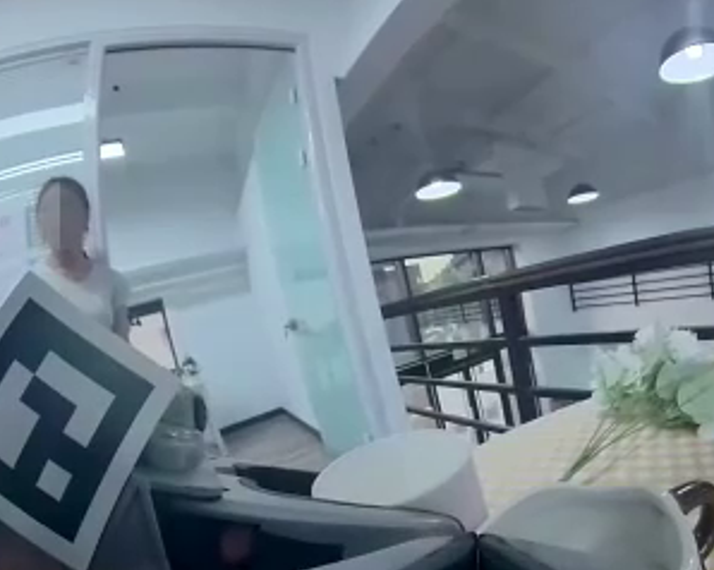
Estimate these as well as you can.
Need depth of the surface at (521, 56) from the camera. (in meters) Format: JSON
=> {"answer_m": 2.97}
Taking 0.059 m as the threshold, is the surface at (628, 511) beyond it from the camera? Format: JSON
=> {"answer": true}
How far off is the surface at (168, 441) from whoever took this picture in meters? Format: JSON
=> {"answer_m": 0.12}
